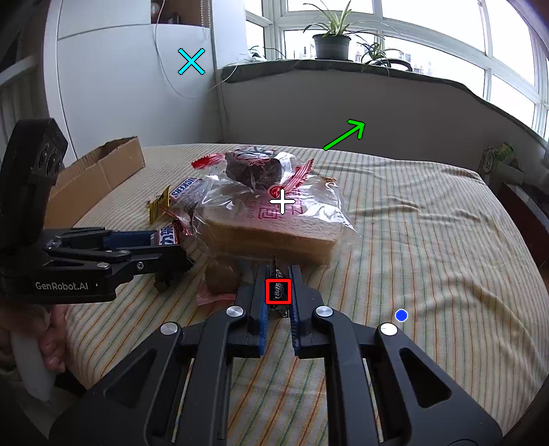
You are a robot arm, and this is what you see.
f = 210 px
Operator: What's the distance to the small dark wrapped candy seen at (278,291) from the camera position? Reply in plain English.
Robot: Close to 11.0 centimeters.
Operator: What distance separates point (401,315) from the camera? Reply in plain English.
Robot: It's roughly 11.4 centimeters from the lens.
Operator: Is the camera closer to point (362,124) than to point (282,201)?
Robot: No
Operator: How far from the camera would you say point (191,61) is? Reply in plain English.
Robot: Depth: 55.9 centimeters.
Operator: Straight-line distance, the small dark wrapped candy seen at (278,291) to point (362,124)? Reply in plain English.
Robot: Around 70.4 centimeters.
